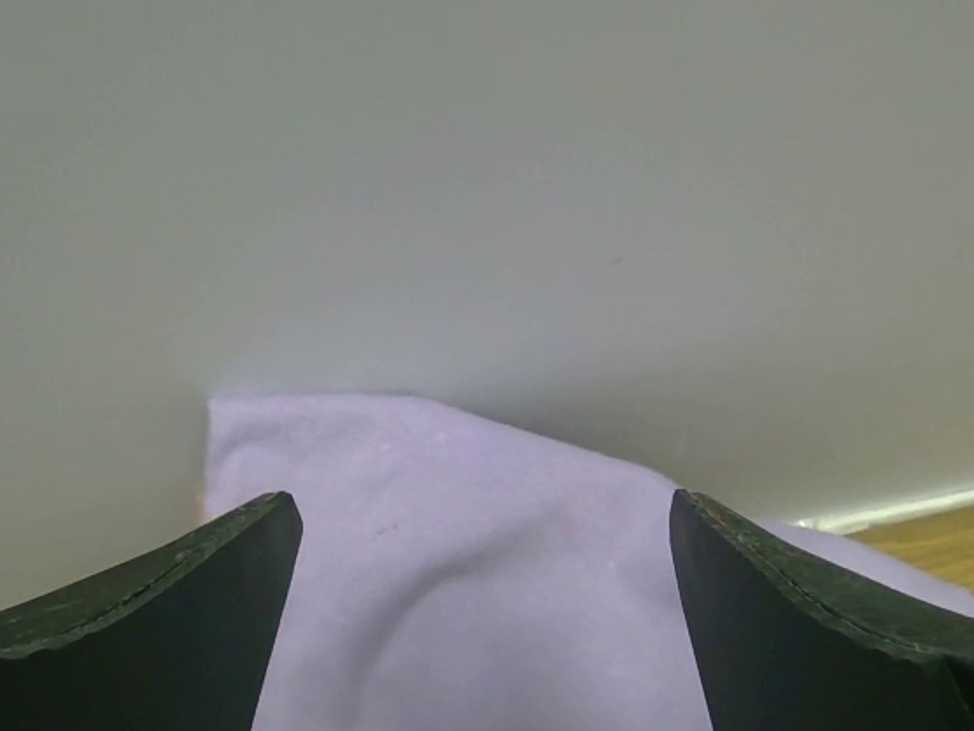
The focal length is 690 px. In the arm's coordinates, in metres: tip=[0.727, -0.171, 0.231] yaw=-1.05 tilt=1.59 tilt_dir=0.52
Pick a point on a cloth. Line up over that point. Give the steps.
Cloth: at (482, 679)
Going straight down, the gripper lands at: (501, 688)
Gap right in the picture ≈ -0.007 m
Gap up in the picture ≈ 0.003 m
Picture right, in the arm's axes = (cos(yaw), sin(yaw)) = (cos(-1.05), sin(-1.05)) = (0.498, -0.867)
Picture up, in the arm's axes = (-sin(yaw), cos(yaw)) = (0.867, 0.498)
Move = gap right × picture right + gap up × picture up = -0.007 × (0.498, -0.867) + 0.003 × (0.867, 0.498) = (-0.001, 0.008) m
New position = tip + move = (0.727, -0.171) + (-0.001, 0.008) = (0.726, -0.163) m
Distance to move = √((-0.001)² + 0.008²) = 0.008 m
Lined up to begin with (within 0.02 m)? 0.008 < 0.02, so yes
